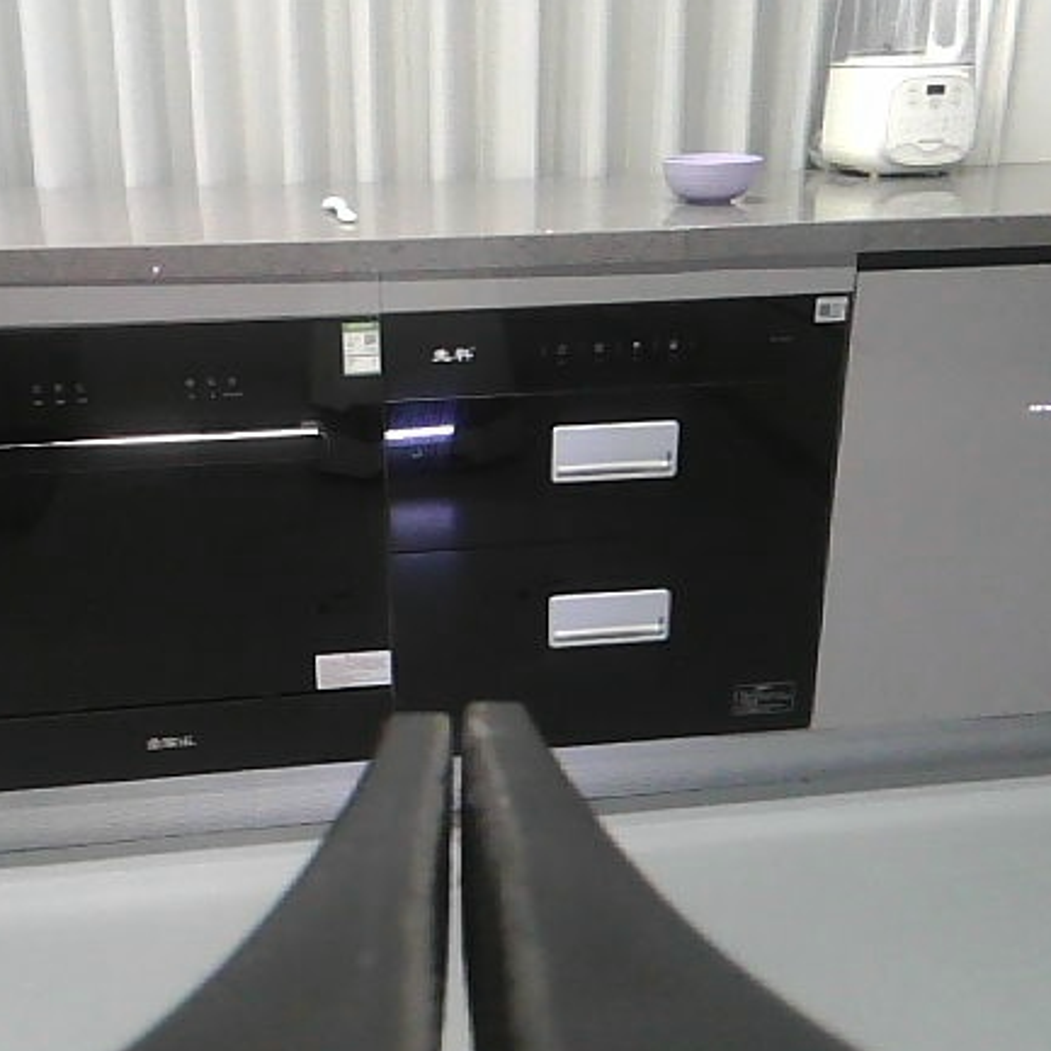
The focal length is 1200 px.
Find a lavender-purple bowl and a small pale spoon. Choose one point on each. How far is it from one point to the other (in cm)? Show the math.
Lavender-purple bowl: pixel (714, 178), depth: about 156.8 cm
Small pale spoon: pixel (341, 207), depth: about 155.9 cm
Difference in the image plane: about 48.7 cm
Depth difference = 156.8 - 155.9 = 0.9 cm
Straight-line distance = sqrt(difference in the image plane^2 + depth difference^2) = sqrt(48.7^2 + 0.9^2) = 48.7 cm
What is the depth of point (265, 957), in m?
0.08
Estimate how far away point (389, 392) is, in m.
1.45
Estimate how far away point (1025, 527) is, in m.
1.62
